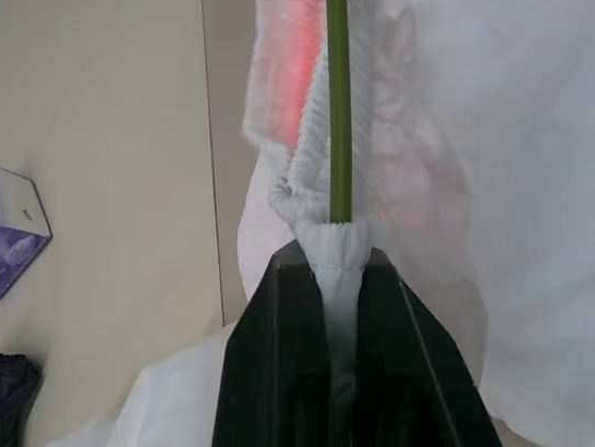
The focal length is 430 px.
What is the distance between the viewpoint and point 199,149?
32.0 cm

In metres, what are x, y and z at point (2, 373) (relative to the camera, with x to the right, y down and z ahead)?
(-0.220, 0.112, 0.308)

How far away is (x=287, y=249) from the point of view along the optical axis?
75 mm

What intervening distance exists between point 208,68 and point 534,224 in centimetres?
26.1

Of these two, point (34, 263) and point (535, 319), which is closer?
point (535, 319)

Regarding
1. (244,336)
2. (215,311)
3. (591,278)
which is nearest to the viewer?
(244,336)

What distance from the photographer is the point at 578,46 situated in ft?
0.67

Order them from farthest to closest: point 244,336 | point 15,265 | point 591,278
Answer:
1. point 15,265
2. point 591,278
3. point 244,336

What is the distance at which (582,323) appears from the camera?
0.17m

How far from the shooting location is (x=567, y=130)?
0.20 metres

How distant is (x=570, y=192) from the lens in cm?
18.9

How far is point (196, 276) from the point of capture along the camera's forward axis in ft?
0.94

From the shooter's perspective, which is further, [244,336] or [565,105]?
[565,105]

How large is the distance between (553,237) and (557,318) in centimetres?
3.5

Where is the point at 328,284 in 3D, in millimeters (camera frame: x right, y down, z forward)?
(5, 10, 68)

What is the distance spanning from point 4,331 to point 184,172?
234 mm

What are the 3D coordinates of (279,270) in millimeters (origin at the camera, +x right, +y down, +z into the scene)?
(-3, 8, 70)

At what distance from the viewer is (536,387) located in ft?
0.56

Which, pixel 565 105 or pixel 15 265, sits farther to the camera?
pixel 15 265

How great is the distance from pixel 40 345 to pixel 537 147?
38.1cm

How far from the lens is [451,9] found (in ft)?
0.77

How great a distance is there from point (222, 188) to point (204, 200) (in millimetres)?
17

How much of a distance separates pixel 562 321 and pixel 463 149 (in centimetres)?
8.5
